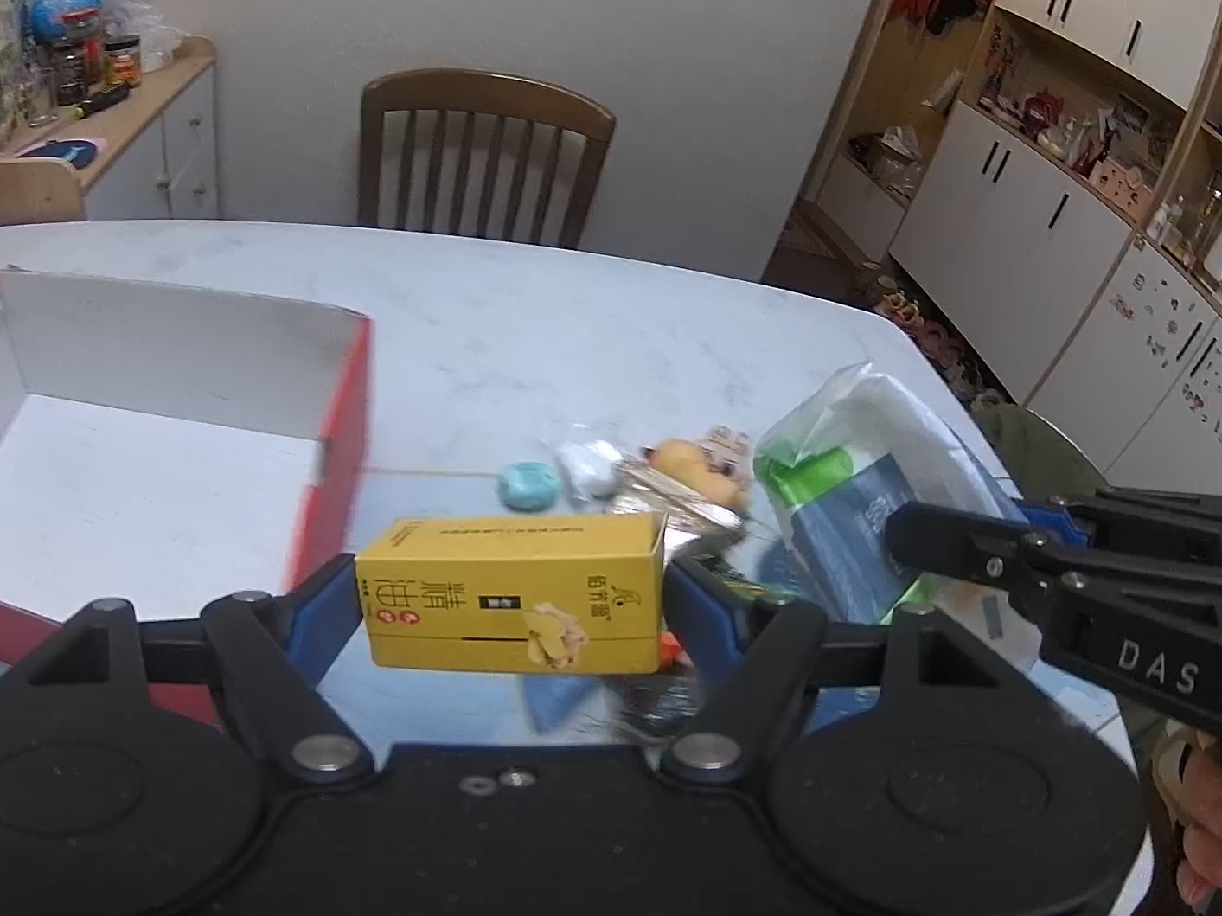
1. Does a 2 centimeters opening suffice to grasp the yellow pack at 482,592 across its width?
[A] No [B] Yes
A
